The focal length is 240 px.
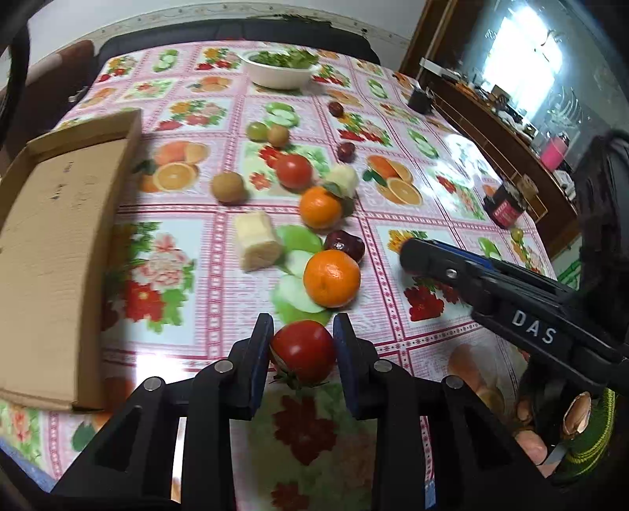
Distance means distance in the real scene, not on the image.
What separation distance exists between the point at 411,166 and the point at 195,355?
328 millimetres

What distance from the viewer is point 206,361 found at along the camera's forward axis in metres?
0.124

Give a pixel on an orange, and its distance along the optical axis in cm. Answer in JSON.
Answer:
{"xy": [331, 278], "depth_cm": 14.0}

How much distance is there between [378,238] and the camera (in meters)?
0.205

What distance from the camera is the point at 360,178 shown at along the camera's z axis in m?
0.249

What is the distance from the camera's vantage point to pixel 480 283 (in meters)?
0.077

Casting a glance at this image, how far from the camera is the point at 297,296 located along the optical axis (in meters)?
0.160

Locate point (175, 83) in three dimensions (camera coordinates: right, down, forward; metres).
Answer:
(-0.235, -0.322, 0.315)

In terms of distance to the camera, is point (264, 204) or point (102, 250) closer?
point (102, 250)

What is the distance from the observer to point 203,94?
0.982 ft

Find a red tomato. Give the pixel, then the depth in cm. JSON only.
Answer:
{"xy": [303, 349], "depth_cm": 9.7}

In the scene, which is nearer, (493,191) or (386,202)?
(386,202)

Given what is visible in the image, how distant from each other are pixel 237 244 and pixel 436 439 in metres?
0.145

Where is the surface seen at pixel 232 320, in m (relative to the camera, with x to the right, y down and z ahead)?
(-0.043, 0.039, 0.142)

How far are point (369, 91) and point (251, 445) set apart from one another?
0.627 meters

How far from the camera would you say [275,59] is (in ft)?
1.058

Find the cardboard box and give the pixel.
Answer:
(50, 251)

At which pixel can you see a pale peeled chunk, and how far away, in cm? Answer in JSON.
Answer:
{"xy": [258, 239], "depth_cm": 14.4}

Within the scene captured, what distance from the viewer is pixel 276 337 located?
105 mm

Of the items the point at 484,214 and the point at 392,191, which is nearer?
the point at 392,191

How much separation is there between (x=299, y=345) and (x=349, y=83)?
563 millimetres
